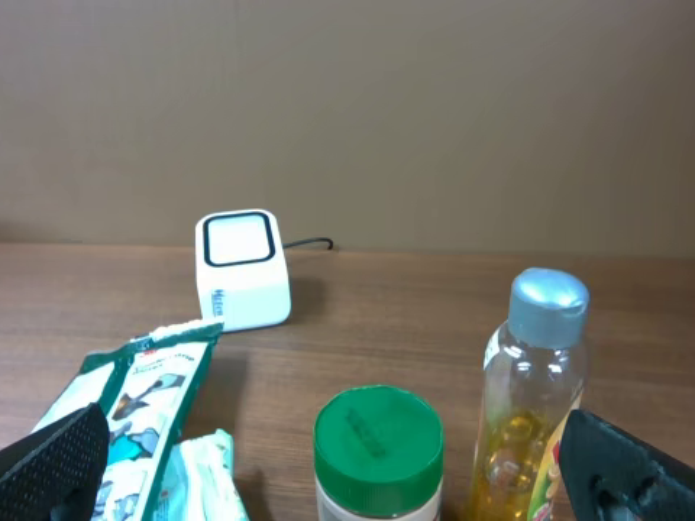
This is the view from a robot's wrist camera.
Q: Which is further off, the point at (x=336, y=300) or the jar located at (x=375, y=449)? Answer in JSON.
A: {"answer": "point at (x=336, y=300)"}
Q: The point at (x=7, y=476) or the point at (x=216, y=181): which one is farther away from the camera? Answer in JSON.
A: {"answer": "point at (x=216, y=181)"}
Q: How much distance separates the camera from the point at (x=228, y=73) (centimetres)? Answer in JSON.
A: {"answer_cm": 56.0}
